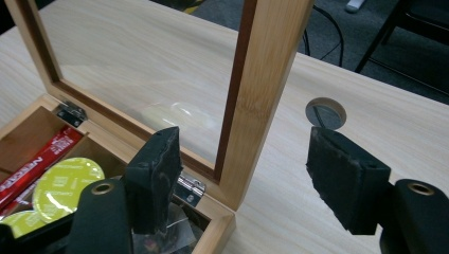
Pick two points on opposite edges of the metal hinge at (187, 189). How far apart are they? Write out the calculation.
Physical span ≈ 1.8 cm
Edges: (182, 199), (194, 179)
Span in pixels = √((194 − 182)² + (199 − 179)²) = 23 px
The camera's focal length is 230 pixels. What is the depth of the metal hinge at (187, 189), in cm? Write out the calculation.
Depth = focal length × physical span ÷ span in pixels = 230 × 1.8 ÷ 23 = 18.0 cm
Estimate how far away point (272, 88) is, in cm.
10.1
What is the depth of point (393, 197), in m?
0.06
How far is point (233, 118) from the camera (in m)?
0.12
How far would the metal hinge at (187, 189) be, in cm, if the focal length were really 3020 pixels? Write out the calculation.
Depth = focal length × physical span ÷ span in pixels = 3020 × 1.8 ÷ 23 = 236.3 cm
